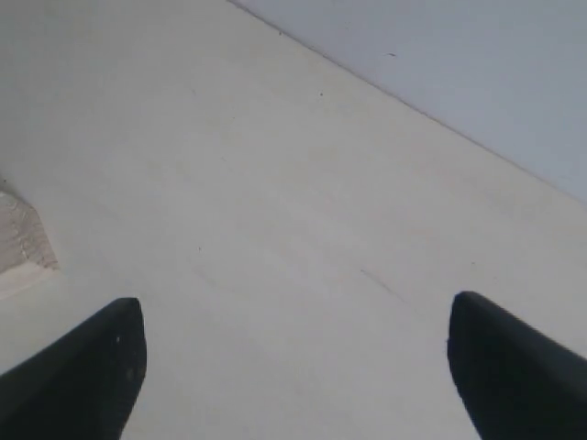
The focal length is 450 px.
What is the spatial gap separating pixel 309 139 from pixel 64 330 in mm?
220

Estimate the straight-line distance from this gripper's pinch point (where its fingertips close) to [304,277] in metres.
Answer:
0.207

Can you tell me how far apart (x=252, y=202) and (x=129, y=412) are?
0.234 m

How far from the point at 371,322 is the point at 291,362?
63mm

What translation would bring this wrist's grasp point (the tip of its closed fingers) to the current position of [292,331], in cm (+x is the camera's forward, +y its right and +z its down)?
(19.4, -0.2, 5.6)

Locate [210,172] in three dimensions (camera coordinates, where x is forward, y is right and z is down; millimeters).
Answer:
(343, -62, -22)

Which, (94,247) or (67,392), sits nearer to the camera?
(67,392)

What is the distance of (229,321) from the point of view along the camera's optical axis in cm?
31.4

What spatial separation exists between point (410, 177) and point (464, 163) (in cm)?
4.6

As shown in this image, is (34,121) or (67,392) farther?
(34,121)

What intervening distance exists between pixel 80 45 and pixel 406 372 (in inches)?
13.80

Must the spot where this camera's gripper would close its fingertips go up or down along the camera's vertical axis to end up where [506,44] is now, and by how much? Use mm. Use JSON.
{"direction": "up", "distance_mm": 125}

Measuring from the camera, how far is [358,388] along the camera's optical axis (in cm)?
30.7

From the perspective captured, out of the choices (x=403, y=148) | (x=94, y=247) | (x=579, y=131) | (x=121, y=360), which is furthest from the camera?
(x=403, y=148)

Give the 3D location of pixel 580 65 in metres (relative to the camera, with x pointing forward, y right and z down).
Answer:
(0.251, 0.158, -0.075)

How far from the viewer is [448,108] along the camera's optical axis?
1.131 ft

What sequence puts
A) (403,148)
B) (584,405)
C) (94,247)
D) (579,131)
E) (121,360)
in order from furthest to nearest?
1. (403,148)
2. (94,247)
3. (579,131)
4. (121,360)
5. (584,405)

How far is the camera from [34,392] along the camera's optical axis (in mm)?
75

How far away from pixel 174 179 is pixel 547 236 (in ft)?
0.938

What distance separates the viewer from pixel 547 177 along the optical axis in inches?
13.94

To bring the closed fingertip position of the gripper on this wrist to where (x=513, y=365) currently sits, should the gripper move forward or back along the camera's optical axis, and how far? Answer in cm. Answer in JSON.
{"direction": "back", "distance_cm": 3.0}

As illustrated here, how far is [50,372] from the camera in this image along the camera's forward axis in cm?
8.1

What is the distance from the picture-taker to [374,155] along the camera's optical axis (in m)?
0.357

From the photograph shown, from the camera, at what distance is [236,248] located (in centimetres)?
32.8

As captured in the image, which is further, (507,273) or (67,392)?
(507,273)

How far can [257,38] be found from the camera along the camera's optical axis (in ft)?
1.243

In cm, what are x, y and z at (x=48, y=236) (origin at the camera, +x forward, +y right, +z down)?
(32.1, -17.2, 2.4)
